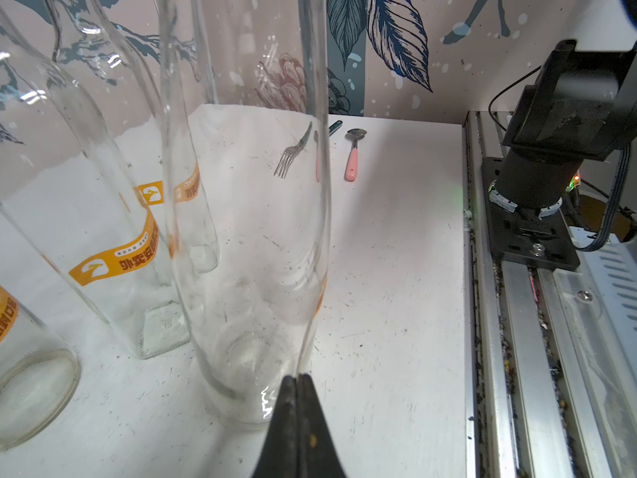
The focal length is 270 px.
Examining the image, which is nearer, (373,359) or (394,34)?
(373,359)

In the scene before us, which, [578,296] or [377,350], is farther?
[578,296]

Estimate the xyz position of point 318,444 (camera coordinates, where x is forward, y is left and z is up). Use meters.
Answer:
(0.066, 0.000, -0.046)

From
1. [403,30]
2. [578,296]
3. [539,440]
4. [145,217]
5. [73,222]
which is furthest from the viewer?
[403,30]

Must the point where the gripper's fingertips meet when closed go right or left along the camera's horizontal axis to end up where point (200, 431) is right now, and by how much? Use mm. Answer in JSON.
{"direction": "left", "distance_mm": 76}

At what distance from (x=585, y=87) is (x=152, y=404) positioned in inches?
16.50

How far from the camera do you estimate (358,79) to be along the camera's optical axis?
1.997 ft

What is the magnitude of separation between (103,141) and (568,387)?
344 millimetres

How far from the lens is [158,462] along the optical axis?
174 millimetres

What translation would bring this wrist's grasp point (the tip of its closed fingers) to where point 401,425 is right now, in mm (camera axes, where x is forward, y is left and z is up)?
(99, -65, -72)

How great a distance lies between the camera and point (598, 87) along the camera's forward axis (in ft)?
0.769

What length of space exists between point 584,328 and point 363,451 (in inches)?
8.21

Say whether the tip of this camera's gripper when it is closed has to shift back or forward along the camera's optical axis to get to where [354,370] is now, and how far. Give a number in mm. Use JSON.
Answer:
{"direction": "forward", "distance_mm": 123}

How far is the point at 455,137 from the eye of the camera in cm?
50.7

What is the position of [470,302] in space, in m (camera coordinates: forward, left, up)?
(0.268, -0.142, -0.056)

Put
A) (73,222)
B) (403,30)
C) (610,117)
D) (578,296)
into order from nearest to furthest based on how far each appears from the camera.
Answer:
(73,222)
(610,117)
(578,296)
(403,30)

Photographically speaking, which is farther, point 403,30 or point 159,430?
point 403,30

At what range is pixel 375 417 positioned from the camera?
0.197 metres

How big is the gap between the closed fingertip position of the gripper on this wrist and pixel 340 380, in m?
0.132

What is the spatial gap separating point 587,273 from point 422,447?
9.17 inches

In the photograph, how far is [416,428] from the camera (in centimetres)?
19.4

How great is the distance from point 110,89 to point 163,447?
23.2 cm

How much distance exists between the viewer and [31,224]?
0.124m

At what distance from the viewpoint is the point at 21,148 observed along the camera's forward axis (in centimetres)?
10.7

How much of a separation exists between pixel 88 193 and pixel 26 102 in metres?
0.043

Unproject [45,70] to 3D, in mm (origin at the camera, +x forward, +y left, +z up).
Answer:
(110, 124, 72)

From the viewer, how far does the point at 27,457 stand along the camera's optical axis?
173mm
